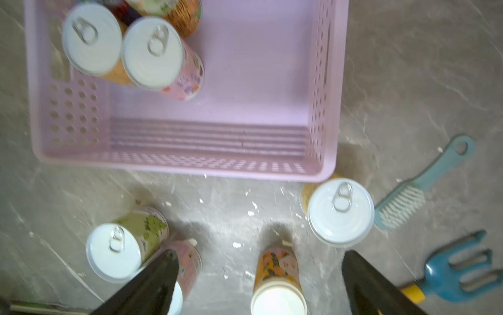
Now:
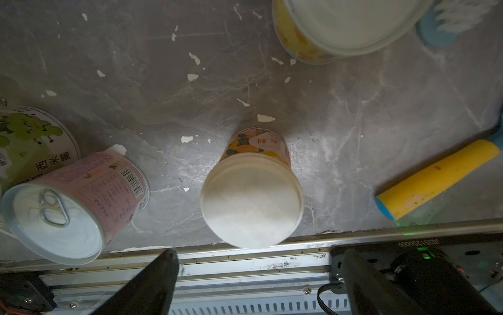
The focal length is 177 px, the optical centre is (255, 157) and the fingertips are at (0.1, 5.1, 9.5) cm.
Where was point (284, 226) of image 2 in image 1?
out of view
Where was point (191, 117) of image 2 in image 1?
[243, 233]
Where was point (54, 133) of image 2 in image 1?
[162, 227]
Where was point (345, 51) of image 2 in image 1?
[335, 244]
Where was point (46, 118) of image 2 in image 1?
[160, 217]
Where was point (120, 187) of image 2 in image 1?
[192, 272]
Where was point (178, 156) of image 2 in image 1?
[228, 254]
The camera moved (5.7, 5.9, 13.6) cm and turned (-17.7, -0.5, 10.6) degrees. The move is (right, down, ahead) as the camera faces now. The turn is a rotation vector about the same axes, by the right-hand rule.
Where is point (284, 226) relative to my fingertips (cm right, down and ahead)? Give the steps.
Same point in image 1: out of view, so can't triangulate
Depth ≈ 11.6 cm
Right of the camera ≈ 1.9 cm
Down from the camera ≈ 4.2 cm
Offset = (right, down, depth) - fingertips = (1.9, 4.2, 11.6) - (0.1, 5.1, 9.5) = (1.8, -0.9, 2.1) cm
If I closed now, would that point be between the fingertips? no
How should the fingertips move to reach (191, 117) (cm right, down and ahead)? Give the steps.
Same point in image 1: (243, 233)
Lens distortion: small
Corrected for the turn = (243, 233) rotated by (17.7, 0.5, -10.6) degrees = (254, 175)
Parallax in x = 254 - 191 = 63 px
Pixels from centre = 254 - 255 = -1 px
Depth = (focal length * move right - pixels from centre * move ahead) / parallax = (177 * 5.7 - (-1) * 13.6) / 63 = (1008.9 - (-13.6)) / 63 = 1022.5 / 63 = 16.2 cm
Right of the camera ≈ -5.9 cm
Down from the camera ≈ -3.4 cm
Offset = (right, down, depth) - fingertips = (-5.9, -3.4, 16.2) - (0.1, 5.1, 9.5) = (-6.0, -8.5, 6.7) cm
If I closed now, would that point be between the fingertips? no
